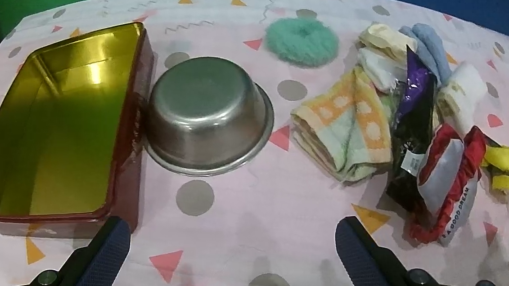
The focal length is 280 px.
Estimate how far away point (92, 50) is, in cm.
31.2
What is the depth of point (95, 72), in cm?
31.8
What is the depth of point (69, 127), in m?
0.270
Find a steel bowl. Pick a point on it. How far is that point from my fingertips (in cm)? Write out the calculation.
Where the fingertips would meet: pixel (232, 215), depth ≈ 13.1 cm
Steel bowl: pixel (210, 118), depth ≈ 21.8 cm
Forward = object depth - fingertip depth = 21.8 - 13.1 = 8.7 cm
Right of the fingertips ≈ -1.7 cm
Down from the fingertips ≈ -5.4 cm
Straight-line distance = sqrt(forward^2 + right^2 + down^2) = sqrt(8.7^2 + (-1.7)^2 + (-5.4)^2) = 10.4 cm
